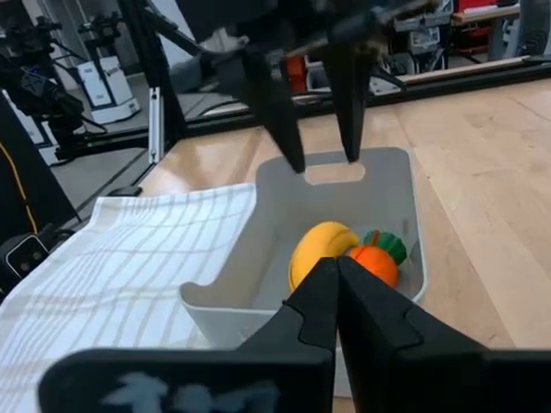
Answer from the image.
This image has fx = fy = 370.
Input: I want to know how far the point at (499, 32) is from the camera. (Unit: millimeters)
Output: 1977 millimeters
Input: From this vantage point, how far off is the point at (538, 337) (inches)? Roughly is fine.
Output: 9 inches
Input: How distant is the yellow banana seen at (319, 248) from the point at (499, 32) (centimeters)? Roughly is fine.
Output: 229 centimeters
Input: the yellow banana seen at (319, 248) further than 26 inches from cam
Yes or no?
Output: No
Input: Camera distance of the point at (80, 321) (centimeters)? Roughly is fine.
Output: 31 centimeters
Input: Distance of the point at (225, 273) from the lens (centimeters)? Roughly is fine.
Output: 27 centimeters
